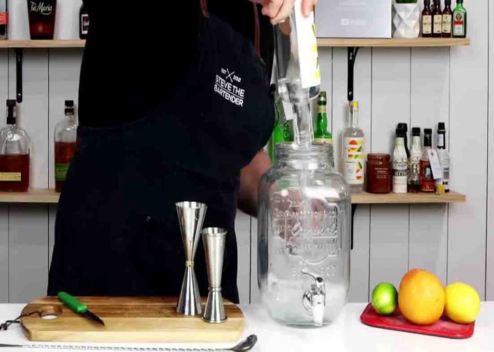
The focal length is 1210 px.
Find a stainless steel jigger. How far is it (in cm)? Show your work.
Pixel: (190, 247)
Endpoints: (189, 315), (191, 202)
Apparent size = sqrt((191 - 189)^2 + (315 - 202)^2) = 113 px
Physical size: about 18.2 cm
Distance from the camera = focal length * physical size / apparent size = 1210 * 18.2 / 113 = 194.9 cm
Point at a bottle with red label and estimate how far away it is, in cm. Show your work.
Pixel: (427, 164)
Endpoints: (427, 128), (427, 191)
Apparent size = 191 - 128 = 63 px
Physical size: about 17.0 cm
Distance from the camera = focal length * physical size / apparent size = 1210 * 17.0 / 63 = 326.5 cm
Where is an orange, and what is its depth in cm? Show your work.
Pixel: (421, 297)
Endpoints: (415, 268), (427, 324)
Apparent size = sqrt((427 - 415)^2 + (324 - 268)^2) = 57 px
Physical size: about 9.1 cm
Distance from the camera = focal length * physical size / apparent size = 1210 * 9.1 / 57 = 193.2 cm
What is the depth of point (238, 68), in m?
2.305
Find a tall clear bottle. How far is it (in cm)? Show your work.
Pixel: (64, 144)
Endpoints: (58, 190), (71, 100)
Apparent size = sqrt((71 - 58)^2 + (190 - 100)^2) = 91 px
Physical size: about 24.8 cm
Distance from the camera = focal length * physical size / apparent size = 1210 * 24.8 / 91 = 329.8 cm
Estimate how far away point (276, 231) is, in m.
1.956
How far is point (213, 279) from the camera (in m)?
1.921
